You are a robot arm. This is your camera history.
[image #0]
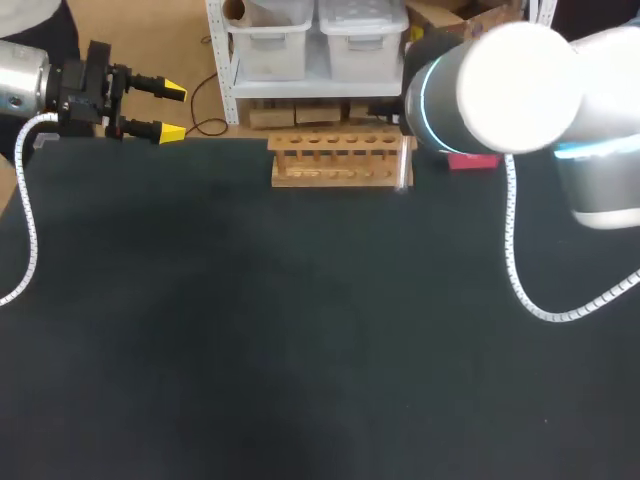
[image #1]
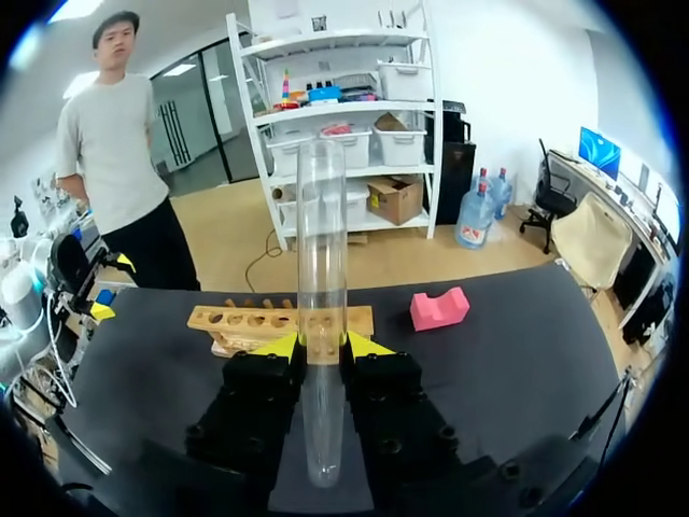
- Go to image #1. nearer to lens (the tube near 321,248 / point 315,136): the tube near 321,248
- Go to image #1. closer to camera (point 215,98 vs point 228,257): point 228,257
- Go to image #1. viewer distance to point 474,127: 1.46 metres
